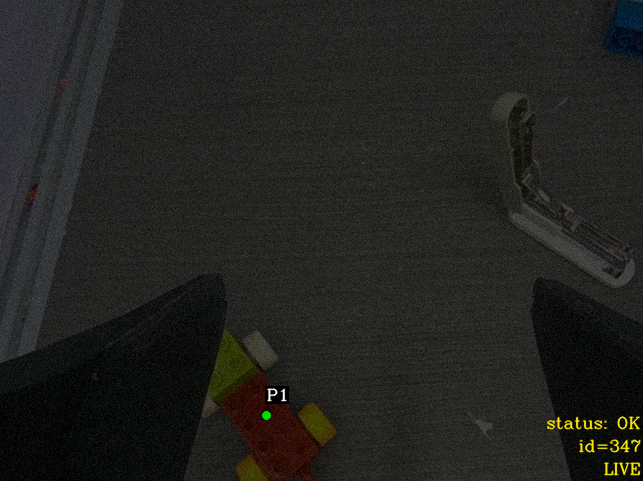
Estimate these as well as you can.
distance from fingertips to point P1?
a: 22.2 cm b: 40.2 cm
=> a
